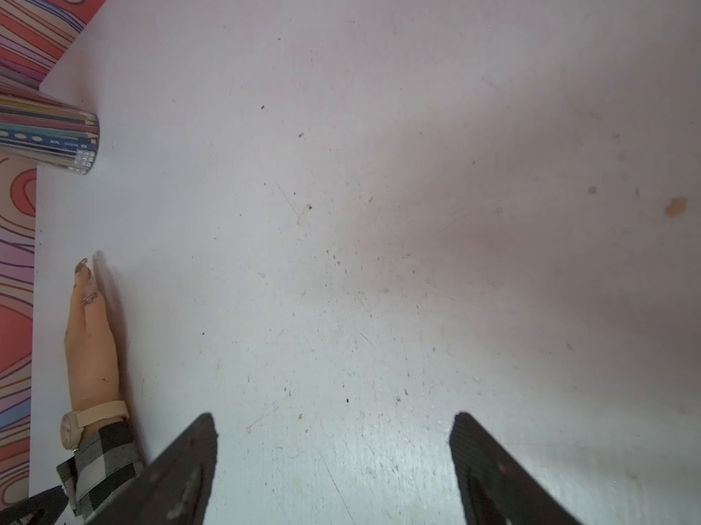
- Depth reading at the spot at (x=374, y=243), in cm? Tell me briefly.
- Maybe 18.4 centimetres.
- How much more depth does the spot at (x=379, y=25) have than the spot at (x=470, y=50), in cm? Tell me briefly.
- By about 2.8 centimetres.
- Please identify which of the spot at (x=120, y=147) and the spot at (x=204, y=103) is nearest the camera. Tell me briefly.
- That's the spot at (x=204, y=103).
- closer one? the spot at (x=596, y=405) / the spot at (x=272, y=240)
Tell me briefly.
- The spot at (x=596, y=405) is closer.
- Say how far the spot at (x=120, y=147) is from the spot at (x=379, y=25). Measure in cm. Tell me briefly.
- Straight line: 34.7 centimetres.
